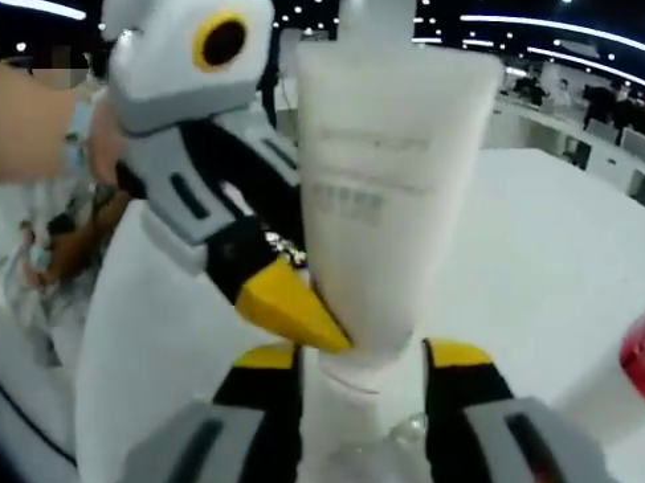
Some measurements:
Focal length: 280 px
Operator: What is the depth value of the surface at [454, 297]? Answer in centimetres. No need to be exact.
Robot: 24 cm.
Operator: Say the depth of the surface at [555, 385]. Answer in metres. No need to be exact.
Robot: 0.14 m.
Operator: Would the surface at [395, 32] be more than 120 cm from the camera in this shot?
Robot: Yes.
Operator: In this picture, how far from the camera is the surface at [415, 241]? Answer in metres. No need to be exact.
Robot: 0.08 m.
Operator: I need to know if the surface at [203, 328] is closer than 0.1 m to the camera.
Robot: No.
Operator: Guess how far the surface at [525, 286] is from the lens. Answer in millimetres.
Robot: 244 mm.
